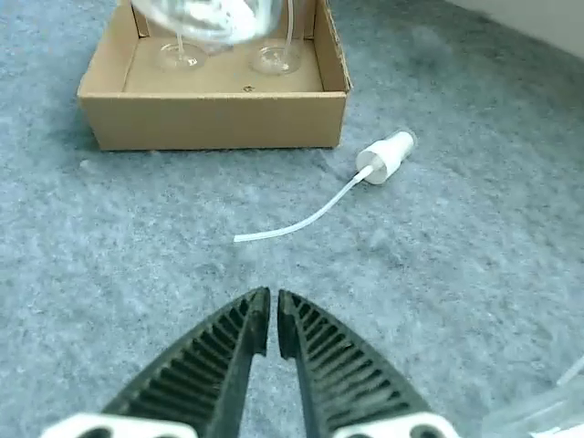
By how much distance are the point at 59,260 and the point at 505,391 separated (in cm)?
21.9

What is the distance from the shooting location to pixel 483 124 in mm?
302

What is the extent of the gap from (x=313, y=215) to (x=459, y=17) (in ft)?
0.988

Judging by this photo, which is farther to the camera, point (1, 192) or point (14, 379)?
point (1, 192)

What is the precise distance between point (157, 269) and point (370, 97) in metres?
0.203

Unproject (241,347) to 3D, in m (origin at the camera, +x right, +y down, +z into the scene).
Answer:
(-0.015, 0.030, 0.098)

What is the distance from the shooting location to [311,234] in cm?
22.8

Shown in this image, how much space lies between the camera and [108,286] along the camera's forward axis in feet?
0.656

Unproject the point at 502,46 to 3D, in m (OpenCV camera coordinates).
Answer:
(0.183, -0.159, 0.378)

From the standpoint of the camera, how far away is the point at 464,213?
0.804 ft

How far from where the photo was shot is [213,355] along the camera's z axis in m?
0.092

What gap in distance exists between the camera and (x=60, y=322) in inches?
7.36

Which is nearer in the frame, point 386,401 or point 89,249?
point 386,401

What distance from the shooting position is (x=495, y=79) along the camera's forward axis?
34.2 cm

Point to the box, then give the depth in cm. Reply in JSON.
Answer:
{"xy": [214, 123], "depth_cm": 24.6}

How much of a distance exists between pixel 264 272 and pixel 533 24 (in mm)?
365

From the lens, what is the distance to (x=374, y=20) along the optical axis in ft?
1.293

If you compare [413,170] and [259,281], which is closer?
[259,281]
